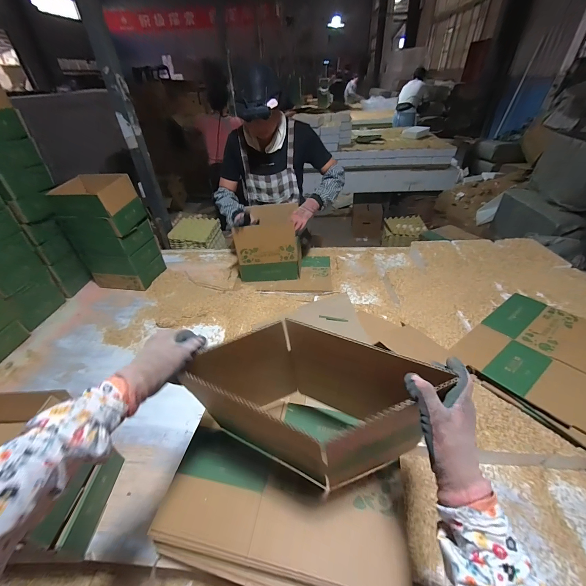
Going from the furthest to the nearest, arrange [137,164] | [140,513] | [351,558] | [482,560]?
[137,164]
[140,513]
[351,558]
[482,560]

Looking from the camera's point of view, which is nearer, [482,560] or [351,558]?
[482,560]

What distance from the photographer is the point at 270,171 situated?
45.48 inches

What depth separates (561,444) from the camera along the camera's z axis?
63.2 centimetres

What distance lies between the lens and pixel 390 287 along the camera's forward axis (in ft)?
3.655

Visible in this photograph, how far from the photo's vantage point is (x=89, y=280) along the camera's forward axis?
1236mm

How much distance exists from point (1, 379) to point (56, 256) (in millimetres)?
485

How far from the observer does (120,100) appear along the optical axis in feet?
4.877

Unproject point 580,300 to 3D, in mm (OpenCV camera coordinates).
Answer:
(1032, 25, 1017)

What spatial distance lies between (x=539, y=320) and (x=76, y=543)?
127.5 cm

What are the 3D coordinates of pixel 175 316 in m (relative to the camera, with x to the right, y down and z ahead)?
(-0.452, 0.088, 1.054)

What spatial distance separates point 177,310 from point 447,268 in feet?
3.672

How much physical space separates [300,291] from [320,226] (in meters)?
1.615

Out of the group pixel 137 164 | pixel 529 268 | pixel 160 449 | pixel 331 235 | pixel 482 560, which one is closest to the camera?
pixel 482 560

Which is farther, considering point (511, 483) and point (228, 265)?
point (228, 265)

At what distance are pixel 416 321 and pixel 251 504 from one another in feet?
2.316

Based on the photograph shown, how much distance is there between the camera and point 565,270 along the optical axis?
3.680ft

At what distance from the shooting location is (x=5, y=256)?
0.942 meters

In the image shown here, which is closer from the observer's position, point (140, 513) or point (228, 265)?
point (140, 513)

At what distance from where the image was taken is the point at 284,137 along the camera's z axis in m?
1.130

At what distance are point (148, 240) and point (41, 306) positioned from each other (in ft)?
1.532

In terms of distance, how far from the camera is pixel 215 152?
227.3 cm

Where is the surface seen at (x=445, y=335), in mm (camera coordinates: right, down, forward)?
(478, 131, 883)
